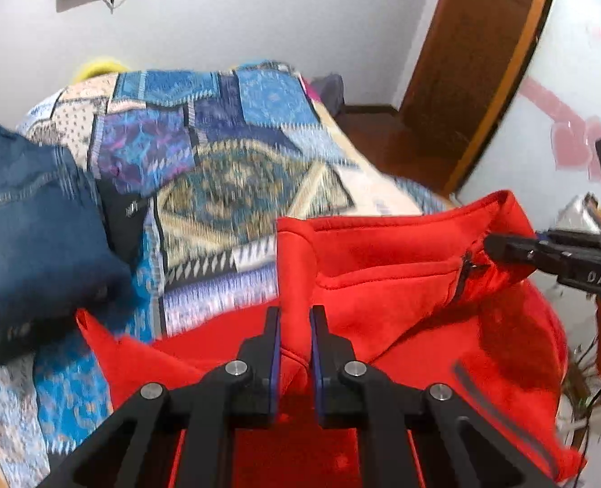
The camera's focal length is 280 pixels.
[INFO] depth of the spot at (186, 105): 491mm
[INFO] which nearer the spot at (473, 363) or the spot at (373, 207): the spot at (473, 363)
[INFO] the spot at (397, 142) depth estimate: 1778mm
